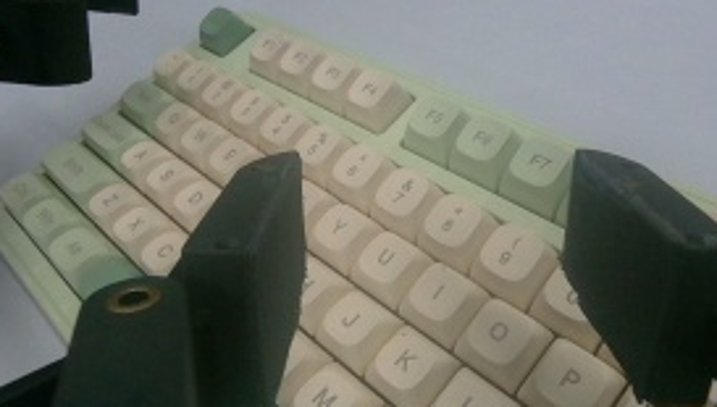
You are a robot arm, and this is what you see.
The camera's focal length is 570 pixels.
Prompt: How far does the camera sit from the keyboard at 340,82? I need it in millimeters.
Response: 201

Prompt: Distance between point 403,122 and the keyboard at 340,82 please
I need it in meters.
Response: 0.027

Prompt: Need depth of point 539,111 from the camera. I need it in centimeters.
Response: 22.1

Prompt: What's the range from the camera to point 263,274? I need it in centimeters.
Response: 8.0

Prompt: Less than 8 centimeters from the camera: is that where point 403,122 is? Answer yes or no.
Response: no

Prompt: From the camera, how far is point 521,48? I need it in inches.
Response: 9.8

